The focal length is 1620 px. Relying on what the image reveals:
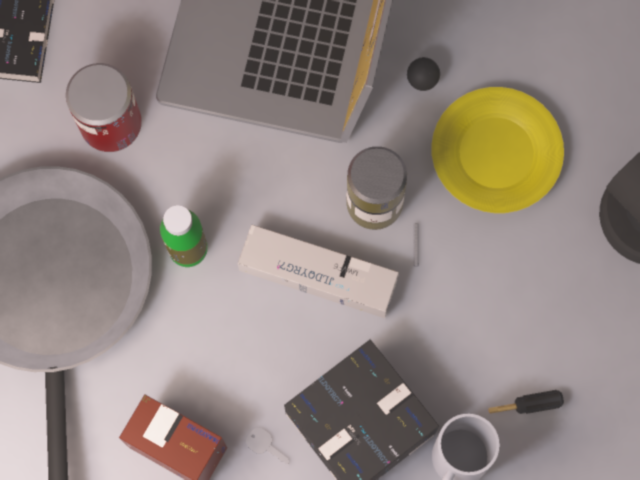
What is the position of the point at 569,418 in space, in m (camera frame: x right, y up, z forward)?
(0.282, -0.202, 1.829)

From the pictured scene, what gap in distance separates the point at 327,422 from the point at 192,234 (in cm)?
25.3

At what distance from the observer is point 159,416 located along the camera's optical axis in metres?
1.739

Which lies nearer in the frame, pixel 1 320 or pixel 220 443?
pixel 220 443

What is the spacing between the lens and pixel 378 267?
183.4 centimetres

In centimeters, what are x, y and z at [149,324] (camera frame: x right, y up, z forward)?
(-19.6, -9.7, 186.0)

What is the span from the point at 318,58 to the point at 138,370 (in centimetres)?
42.6

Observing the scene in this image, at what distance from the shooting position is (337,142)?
1909 millimetres

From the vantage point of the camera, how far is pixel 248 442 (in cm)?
182.2

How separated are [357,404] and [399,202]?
0.232 metres

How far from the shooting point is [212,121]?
1919 millimetres

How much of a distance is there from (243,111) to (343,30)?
0.156m

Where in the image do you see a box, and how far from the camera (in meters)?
[361,416], 1.755 meters

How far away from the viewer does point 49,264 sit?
6.148ft

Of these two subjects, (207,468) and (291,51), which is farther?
(291,51)

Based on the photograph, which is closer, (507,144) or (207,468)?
(207,468)

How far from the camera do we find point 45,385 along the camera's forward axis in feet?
5.910

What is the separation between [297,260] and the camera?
183.7 centimetres
